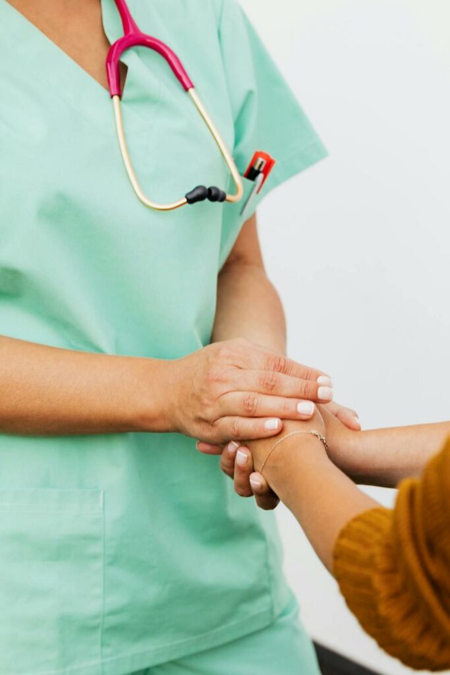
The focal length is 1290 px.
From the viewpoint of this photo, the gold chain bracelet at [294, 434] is one hundred three centimetres away.
